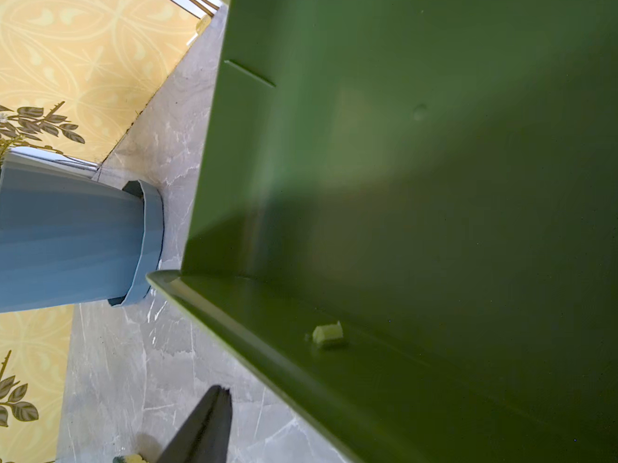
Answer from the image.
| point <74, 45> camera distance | 35.9 centimetres. |
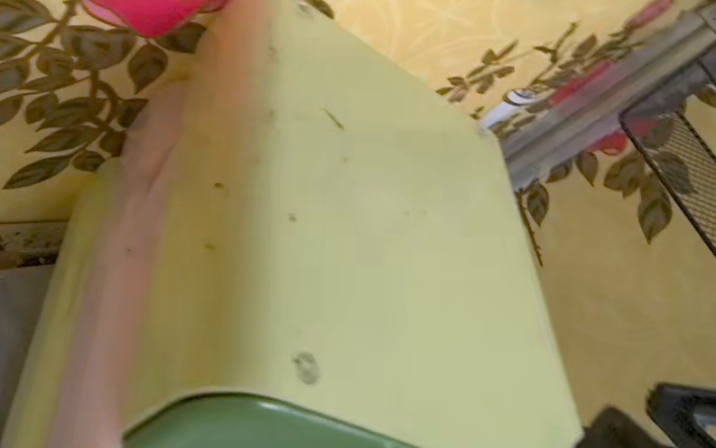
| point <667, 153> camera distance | 65.3 centimetres. |
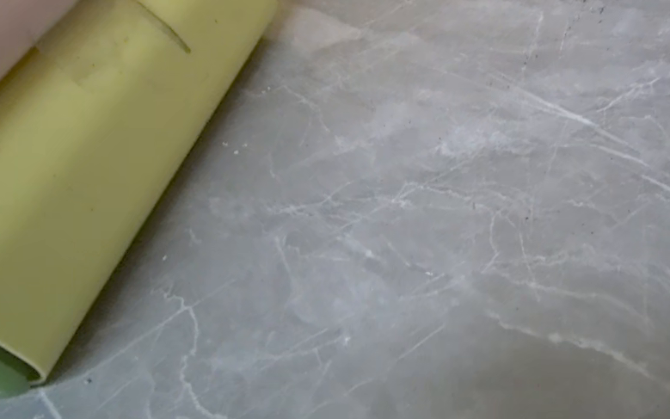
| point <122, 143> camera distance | 24.6 centimetres. |
